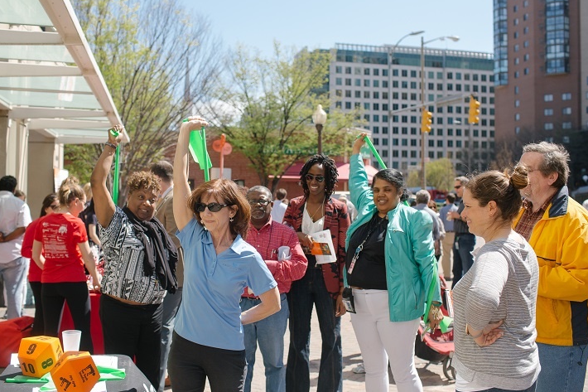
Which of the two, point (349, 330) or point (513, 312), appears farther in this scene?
point (349, 330)

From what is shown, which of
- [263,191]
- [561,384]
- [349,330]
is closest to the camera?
[561,384]

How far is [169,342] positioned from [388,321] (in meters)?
2.13

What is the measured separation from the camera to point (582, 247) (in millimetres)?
3359

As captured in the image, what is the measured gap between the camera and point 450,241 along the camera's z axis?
606 inches

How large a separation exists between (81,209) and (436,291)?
12.2ft

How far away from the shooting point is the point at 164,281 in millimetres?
4703

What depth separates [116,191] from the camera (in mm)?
5170

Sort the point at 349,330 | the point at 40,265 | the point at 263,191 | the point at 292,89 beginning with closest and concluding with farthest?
the point at 263,191
the point at 40,265
the point at 349,330
the point at 292,89

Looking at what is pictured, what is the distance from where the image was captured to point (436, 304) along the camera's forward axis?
452 cm

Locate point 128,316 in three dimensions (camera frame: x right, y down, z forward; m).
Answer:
(-1.23, 0.89, 4.60)

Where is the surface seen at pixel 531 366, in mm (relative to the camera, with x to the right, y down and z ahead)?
(1111, 798, 2941)

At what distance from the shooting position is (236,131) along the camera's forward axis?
109 feet

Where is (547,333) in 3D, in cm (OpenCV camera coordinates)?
(139, 75, 345)

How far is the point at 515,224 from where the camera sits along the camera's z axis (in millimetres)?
3911

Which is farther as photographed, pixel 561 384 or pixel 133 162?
pixel 133 162

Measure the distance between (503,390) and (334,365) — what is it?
93.5 inches

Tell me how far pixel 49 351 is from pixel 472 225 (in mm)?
2309

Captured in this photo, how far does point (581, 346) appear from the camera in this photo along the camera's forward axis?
3456 millimetres

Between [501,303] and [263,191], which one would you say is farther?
[263,191]

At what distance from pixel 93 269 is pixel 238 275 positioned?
3.03 m

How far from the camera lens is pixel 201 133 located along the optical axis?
4.23 m

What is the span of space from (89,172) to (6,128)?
15.9 m
